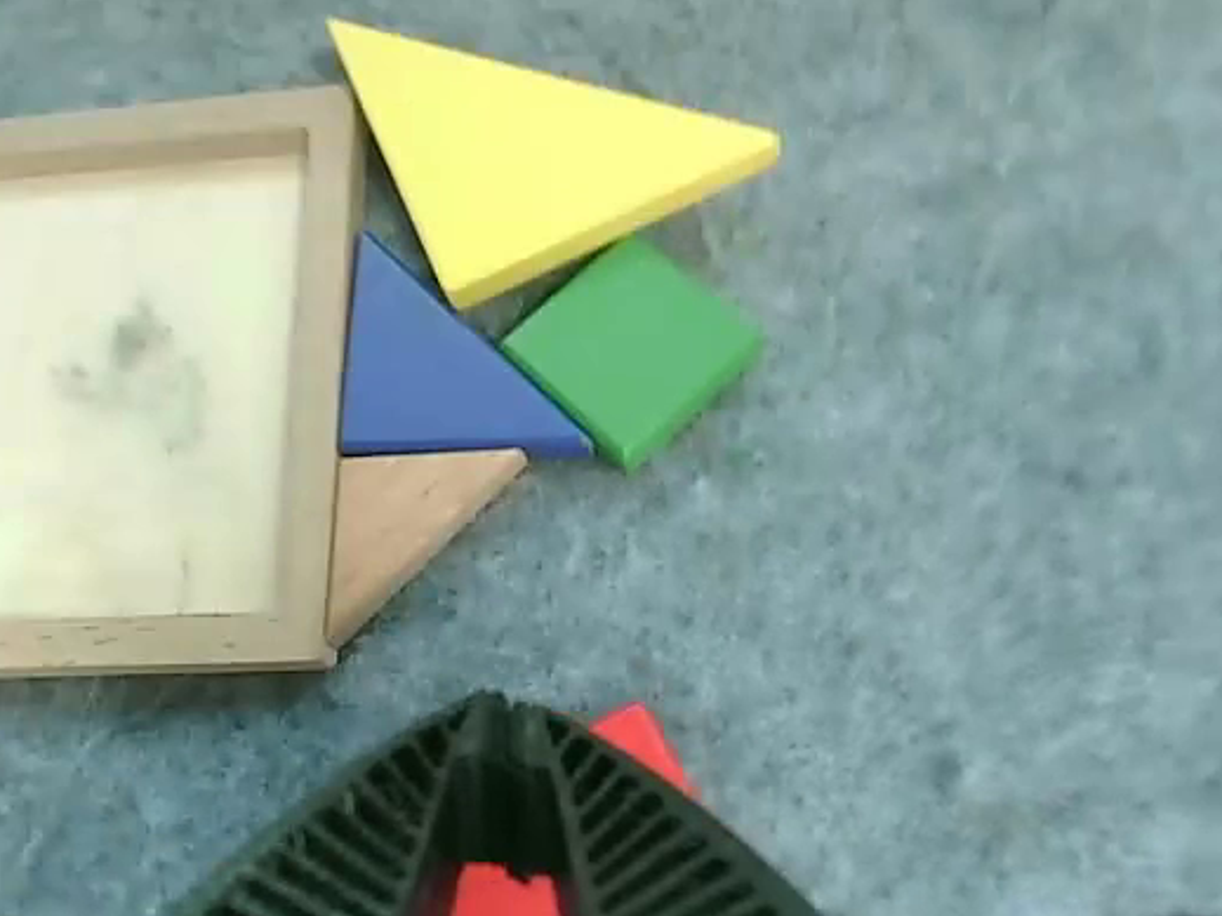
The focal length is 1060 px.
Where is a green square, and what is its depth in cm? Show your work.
Position in the image: (634, 347)
Edges: (573, 278), (700, 413)
Size in the image = √((700 − 573)² + (413 − 278)²) = 185 px
Real size ≈ 3.6 cm
Depth = focal length × real size ÷ size in the image = 1060 × 3.6 ÷ 185 = 20.6 cm
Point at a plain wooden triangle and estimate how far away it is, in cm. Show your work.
Position in the image: (399, 526)
Edges: (340, 462), (432, 557)
Size in the image = √((432 − 340)² + (557 − 462)²) = 132 px
Real size ≈ 2.5 cm
Depth = focal length × real size ÷ size in the image = 1060 × 2.5 ÷ 132 = 20.1 cm
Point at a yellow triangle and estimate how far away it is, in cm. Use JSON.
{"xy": [530, 156], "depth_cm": 20.1}
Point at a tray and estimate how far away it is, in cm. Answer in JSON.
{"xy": [311, 382], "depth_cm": 20.1}
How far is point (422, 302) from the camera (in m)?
0.20
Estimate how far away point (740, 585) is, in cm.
18.7
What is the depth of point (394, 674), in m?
0.19
